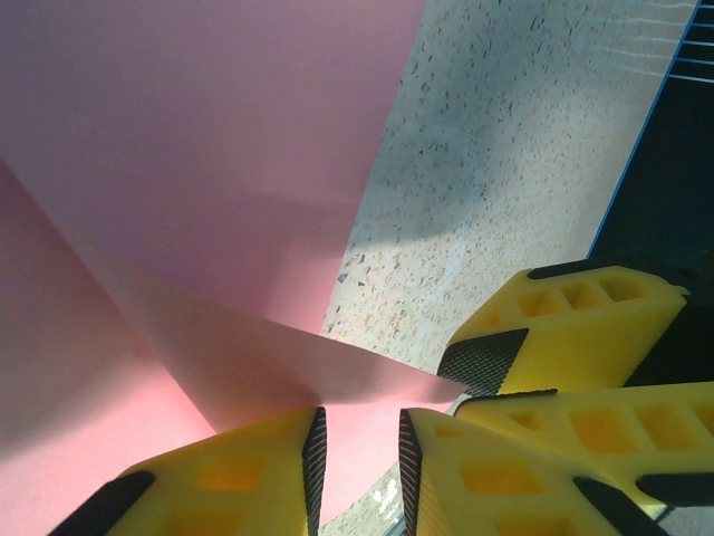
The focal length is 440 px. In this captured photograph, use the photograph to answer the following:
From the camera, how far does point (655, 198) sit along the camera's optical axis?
544 millimetres

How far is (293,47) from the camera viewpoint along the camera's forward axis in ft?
0.296

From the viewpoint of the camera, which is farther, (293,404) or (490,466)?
(293,404)

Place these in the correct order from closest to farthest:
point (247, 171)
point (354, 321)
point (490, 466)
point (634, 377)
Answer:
point (490, 466) → point (247, 171) → point (634, 377) → point (354, 321)

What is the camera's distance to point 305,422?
80 mm

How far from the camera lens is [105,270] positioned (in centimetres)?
7.7

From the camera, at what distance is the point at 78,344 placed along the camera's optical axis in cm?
8.0

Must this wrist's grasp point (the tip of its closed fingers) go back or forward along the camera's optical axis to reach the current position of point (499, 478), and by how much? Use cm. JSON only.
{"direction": "back", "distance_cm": 2.5}

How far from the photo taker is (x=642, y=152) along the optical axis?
21.15 inches

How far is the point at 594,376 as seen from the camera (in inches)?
4.84

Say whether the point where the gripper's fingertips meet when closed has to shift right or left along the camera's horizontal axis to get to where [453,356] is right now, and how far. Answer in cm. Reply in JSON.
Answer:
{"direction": "right", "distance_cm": 2.5}

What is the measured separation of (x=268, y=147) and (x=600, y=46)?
244 mm

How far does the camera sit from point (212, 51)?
0.077 metres

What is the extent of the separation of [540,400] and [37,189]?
0.103 metres

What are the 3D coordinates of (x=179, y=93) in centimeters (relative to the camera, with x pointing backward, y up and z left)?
(-7.6, 3.1, 3.1)

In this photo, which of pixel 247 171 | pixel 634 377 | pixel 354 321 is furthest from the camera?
pixel 354 321

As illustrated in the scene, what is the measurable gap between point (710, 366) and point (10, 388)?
6.55 inches

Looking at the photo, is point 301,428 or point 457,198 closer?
point 301,428

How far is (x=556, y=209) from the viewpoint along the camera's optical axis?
320 millimetres

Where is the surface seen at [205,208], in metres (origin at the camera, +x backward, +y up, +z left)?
(-0.090, 0.012, 0.031)

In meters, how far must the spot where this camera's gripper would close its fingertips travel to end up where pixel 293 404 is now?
0.020

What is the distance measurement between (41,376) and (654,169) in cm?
64.4

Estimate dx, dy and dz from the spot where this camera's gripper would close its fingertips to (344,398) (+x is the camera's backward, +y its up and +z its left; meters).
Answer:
(-0.016, 0.001, 0.004)

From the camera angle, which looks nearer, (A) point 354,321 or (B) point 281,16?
(B) point 281,16

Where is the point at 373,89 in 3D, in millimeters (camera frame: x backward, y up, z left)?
(-114, 47, -4)

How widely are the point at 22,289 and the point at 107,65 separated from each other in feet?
0.125

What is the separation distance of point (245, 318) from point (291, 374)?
0.020 m
